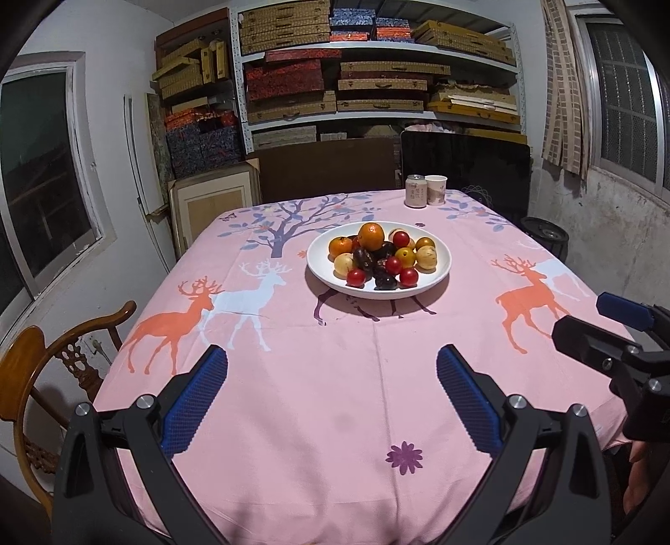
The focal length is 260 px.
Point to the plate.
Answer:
[440,273]

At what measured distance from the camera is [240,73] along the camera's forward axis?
1124 millimetres

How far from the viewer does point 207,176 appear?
1422mm

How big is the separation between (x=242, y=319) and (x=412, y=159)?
137.2cm

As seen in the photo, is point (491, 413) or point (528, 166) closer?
point (491, 413)

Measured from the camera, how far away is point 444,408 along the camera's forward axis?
22.7 cm

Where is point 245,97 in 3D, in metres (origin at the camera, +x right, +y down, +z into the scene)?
(-0.517, -1.074, 1.218)

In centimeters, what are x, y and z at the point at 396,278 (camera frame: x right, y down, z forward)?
(10.6, 0.4, 40.8)

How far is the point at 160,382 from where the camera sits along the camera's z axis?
0.856 ft

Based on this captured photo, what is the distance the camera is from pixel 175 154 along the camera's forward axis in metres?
1.425

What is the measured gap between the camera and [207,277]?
1.538 ft

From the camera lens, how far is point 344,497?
6.28 inches

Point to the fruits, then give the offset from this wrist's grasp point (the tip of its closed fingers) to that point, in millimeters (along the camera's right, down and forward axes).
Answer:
(379, 260), offset (82, -61, 295)

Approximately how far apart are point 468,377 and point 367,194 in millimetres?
815

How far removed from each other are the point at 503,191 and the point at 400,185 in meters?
0.753

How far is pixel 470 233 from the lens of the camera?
0.554 m

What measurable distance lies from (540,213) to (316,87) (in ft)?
5.653

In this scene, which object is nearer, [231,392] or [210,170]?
[231,392]

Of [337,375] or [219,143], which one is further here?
[219,143]
